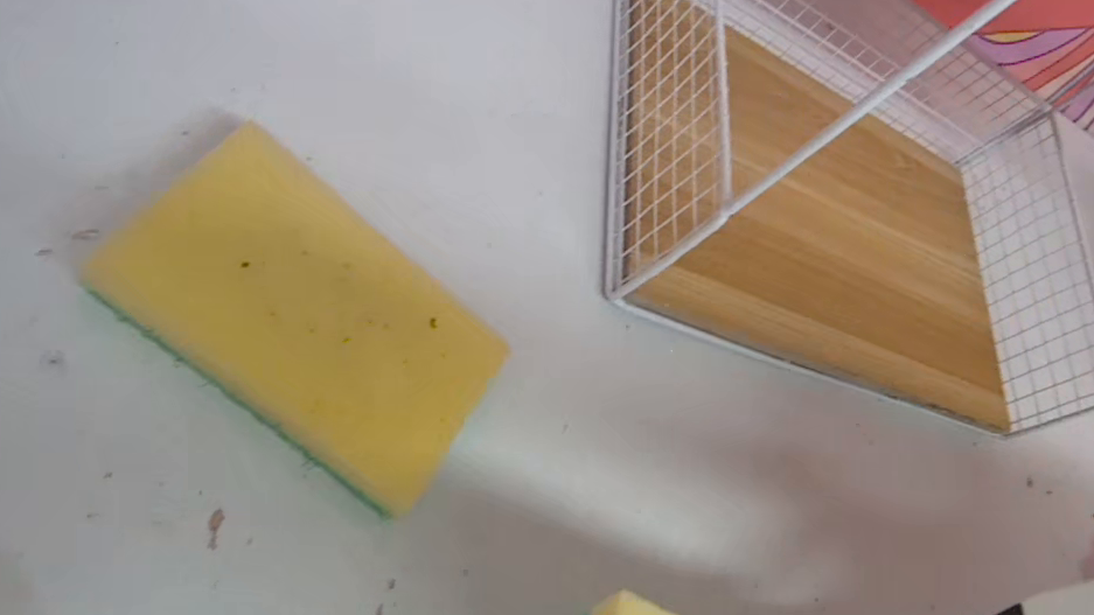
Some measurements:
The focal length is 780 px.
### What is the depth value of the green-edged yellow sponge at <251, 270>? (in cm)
Close to 25 cm.

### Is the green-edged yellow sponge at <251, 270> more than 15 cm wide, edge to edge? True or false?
false

